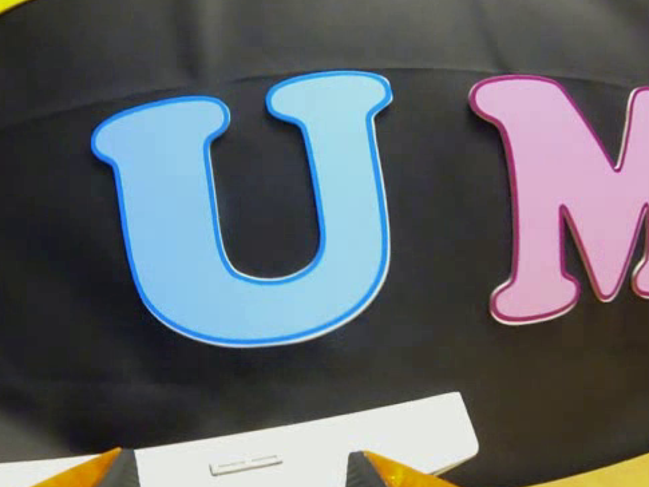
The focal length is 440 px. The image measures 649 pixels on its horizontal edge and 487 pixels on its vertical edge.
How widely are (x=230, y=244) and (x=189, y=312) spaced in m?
0.10

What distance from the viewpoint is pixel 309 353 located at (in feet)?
1.45

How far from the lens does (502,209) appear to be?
1.392ft

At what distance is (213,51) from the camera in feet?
1.39

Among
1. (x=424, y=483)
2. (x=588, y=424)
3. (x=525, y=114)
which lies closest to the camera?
(x=424, y=483)

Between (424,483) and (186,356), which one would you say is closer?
(424,483)

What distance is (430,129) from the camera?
417 mm

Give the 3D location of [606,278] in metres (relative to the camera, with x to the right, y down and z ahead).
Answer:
(0.340, 0.037, 0.428)

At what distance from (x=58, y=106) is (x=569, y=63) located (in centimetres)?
61.7

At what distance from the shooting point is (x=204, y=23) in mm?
427

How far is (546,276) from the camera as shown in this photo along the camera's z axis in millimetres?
429

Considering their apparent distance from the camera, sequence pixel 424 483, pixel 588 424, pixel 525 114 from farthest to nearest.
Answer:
pixel 588 424 → pixel 525 114 → pixel 424 483

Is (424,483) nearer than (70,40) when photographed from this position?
Yes

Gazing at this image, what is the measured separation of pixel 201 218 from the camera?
0.42m

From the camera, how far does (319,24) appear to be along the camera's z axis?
422 millimetres

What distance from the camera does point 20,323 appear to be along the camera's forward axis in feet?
1.43

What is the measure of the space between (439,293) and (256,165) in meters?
0.24

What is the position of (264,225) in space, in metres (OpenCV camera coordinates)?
(-0.060, -0.021, 0.424)

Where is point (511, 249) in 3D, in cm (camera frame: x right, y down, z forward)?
(20.2, 0.3, 42.9)

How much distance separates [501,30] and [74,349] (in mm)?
674

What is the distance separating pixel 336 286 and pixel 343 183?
0.382 ft

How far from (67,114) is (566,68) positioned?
59.4 centimetres

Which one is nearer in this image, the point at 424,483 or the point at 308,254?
the point at 424,483
